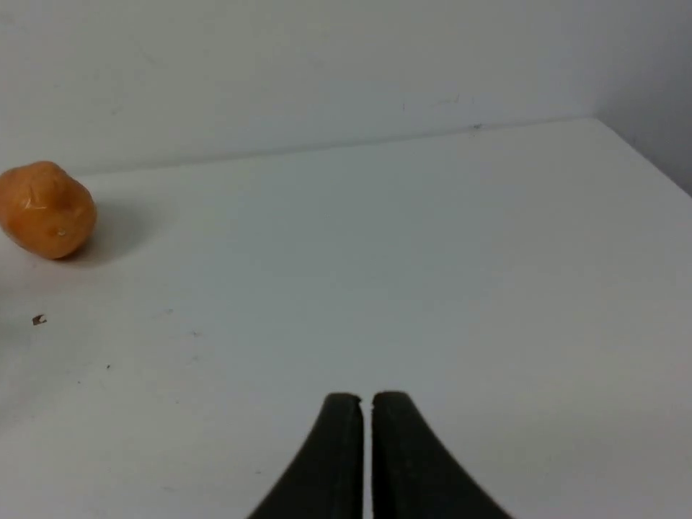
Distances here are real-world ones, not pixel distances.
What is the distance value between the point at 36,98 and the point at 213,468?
1.222 ft

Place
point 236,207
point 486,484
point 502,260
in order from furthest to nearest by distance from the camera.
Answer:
point 236,207 → point 502,260 → point 486,484

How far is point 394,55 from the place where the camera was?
1.748 ft

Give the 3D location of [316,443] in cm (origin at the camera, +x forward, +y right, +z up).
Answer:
(9.5, -0.4, -2.7)

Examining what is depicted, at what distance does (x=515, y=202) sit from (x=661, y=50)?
21.2cm

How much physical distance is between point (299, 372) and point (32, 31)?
0.350 m

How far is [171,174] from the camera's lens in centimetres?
55.9

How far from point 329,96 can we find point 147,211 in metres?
0.176

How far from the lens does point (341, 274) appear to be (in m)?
0.416

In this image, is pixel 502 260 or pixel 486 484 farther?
pixel 502 260

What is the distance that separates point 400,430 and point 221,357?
0.905 feet

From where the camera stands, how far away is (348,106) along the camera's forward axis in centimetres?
55.3

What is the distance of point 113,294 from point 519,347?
0.833 ft

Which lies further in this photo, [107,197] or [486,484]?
[107,197]

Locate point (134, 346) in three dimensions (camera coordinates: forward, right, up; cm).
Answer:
(37.6, -12.2, -5.0)

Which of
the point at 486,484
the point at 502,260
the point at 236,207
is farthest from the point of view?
the point at 236,207

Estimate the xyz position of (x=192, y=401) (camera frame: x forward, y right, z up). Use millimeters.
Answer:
(335, -79, -73)

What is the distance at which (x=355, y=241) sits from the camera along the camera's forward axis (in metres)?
0.447

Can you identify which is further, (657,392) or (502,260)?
(502,260)

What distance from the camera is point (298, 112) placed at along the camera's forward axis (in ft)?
1.811

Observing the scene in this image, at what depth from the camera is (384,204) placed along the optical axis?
48.6cm

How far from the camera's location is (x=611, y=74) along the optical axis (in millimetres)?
562

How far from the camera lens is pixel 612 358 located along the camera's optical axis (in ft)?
1.093
